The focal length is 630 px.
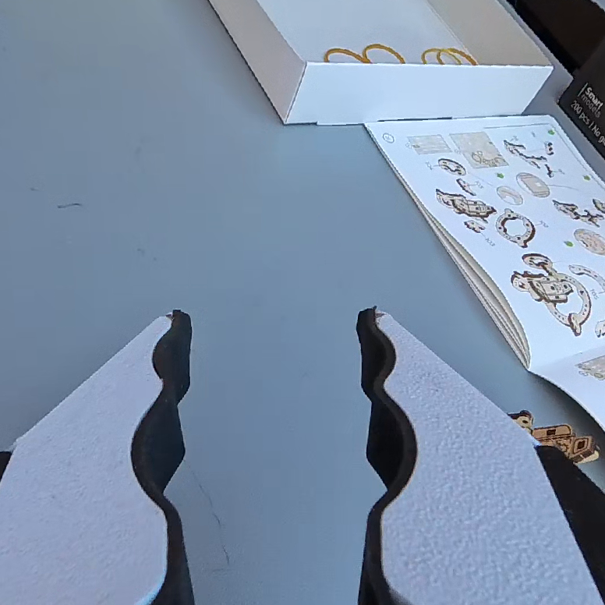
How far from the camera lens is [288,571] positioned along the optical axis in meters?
0.181

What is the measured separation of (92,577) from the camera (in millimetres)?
70

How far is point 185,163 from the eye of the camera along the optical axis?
277mm

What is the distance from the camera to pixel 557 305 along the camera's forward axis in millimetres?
285

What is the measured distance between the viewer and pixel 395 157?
327 mm

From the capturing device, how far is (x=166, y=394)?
10.3 centimetres

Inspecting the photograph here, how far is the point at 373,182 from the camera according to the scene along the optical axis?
31.3 centimetres

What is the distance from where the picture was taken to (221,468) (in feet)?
0.639

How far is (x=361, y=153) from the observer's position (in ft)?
1.063
